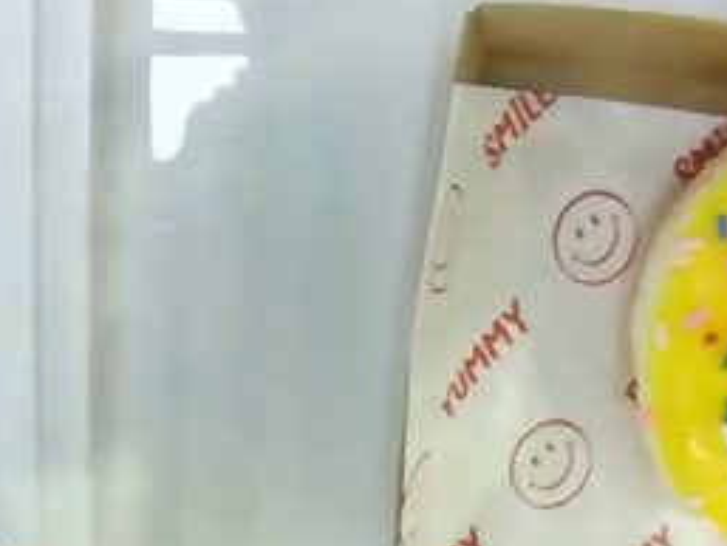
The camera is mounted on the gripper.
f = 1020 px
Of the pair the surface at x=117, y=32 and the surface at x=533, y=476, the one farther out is the surface at x=533, y=476.
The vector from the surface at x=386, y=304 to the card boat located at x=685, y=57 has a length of 0.071 meters.
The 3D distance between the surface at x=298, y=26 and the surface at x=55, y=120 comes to 0.045 meters.
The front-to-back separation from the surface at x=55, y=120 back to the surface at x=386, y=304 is 0.031 meters.
